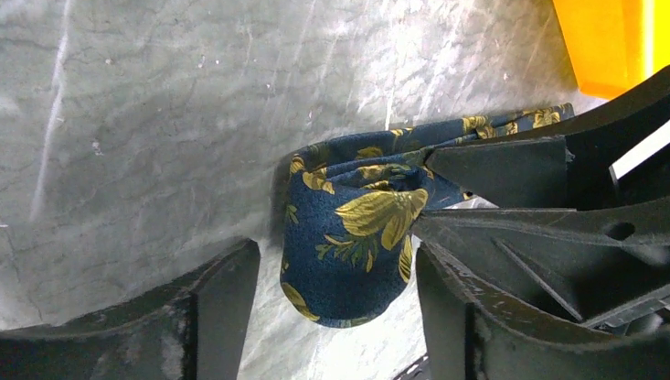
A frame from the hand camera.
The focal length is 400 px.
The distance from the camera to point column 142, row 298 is 3.6 inches.
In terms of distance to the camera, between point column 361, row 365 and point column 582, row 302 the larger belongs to point column 361, row 365.
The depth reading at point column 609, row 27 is 9.8 inches.
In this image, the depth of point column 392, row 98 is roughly 7.5 inches.
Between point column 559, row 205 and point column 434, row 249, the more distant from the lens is point column 559, row 205.
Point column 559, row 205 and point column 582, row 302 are 2.7 inches apart.
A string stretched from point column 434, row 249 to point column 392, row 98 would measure 3.5 inches.
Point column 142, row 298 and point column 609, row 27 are 11.9 inches apart.
